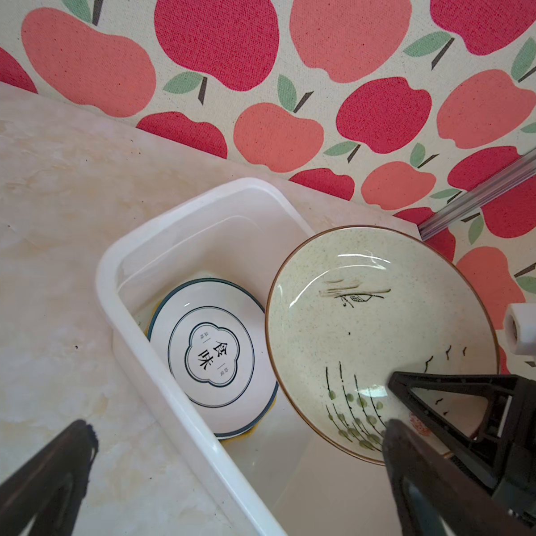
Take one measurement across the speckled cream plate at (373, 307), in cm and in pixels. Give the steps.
Physical size ≈ 17.8 cm
Edge pixels: (317, 432), (433, 249)
Apparent size = √((433 - 317)² + (432 - 249)²) = 217 px
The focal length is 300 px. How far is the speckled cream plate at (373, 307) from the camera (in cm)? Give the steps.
Depth = focal length × physical size / apparent size = 300 × 17.8 / 217 = 24.6 cm
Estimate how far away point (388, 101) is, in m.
0.552
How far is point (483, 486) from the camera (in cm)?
17.7
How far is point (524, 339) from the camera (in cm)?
22.5
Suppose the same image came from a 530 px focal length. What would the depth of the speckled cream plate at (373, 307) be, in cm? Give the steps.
Depth = focal length × physical size / apparent size = 530 × 17.8 / 217 = 43.5 cm
